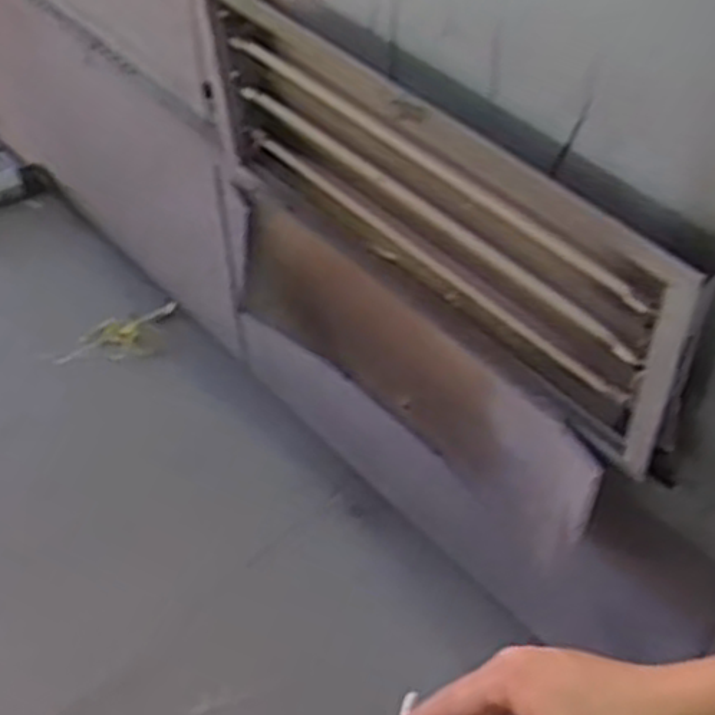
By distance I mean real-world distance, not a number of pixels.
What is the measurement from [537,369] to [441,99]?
310 mm

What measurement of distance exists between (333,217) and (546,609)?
2.455 feet

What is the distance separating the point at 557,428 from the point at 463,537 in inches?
27.94

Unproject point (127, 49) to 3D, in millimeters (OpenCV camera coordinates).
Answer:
(-353, -471, 1565)

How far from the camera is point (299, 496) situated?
184.7 cm

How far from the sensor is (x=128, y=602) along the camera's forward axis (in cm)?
178.3

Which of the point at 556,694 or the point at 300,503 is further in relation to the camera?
the point at 300,503

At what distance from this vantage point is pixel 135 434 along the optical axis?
6.189ft

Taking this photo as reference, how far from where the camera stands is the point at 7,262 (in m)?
2.167

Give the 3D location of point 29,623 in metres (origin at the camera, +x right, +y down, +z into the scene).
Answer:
(-0.549, 0.446, 1.742)

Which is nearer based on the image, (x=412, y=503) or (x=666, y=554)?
(x=666, y=554)

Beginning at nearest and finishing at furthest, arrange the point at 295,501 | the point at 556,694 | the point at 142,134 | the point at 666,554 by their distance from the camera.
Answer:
1. the point at 556,694
2. the point at 666,554
3. the point at 142,134
4. the point at 295,501

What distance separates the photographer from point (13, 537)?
5.892 ft

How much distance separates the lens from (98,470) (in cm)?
186.8

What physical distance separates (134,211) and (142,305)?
0.341 metres

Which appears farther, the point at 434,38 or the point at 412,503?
the point at 412,503

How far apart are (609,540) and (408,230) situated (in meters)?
0.479

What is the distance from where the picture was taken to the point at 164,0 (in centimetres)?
135.5

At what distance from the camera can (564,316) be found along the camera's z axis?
1017 millimetres

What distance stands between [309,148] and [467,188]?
10.16 inches

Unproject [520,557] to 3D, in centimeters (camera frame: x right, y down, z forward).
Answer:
(26.3, 32.3, 166.2)

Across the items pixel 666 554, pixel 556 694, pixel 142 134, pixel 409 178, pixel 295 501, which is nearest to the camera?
pixel 556 694

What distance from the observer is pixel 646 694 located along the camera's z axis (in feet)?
1.684
